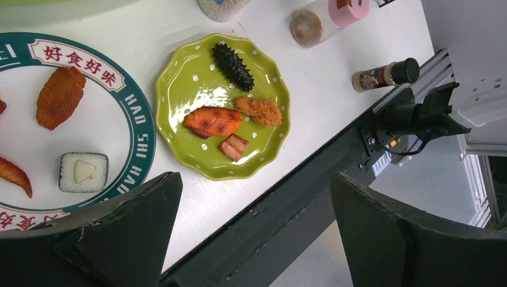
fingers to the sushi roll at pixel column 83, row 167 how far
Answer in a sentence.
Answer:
I estimate 21.0 centimetres.
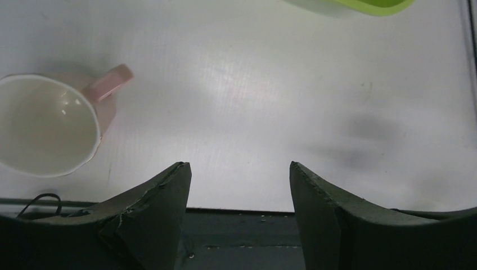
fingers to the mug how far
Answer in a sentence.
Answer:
I estimate 25.7 centimetres.
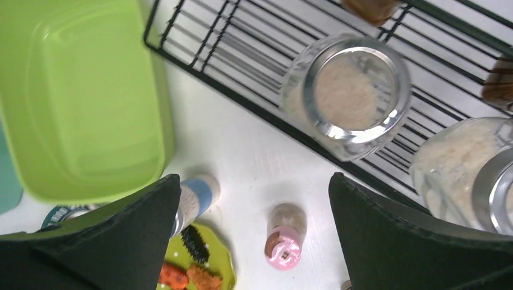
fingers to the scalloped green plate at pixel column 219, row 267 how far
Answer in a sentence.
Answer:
I estimate 36.7 centimetres.
